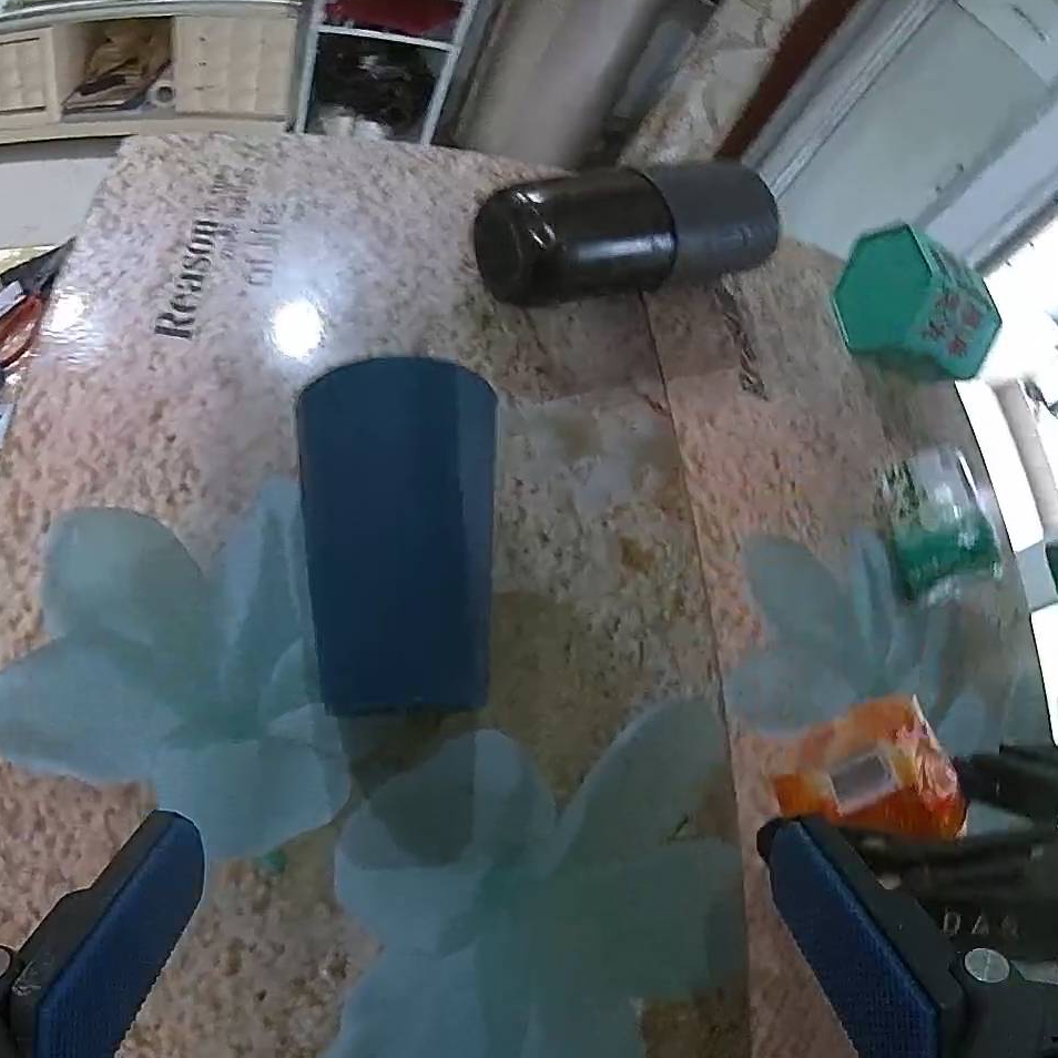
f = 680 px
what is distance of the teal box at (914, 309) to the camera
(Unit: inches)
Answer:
13.7 in.
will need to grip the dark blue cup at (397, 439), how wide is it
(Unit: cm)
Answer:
6.1 cm.
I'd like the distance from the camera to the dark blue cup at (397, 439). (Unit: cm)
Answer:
21.0 cm.
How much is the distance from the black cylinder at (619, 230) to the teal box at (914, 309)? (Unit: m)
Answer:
0.223 m.
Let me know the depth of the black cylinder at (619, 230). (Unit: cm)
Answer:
28.7 cm.
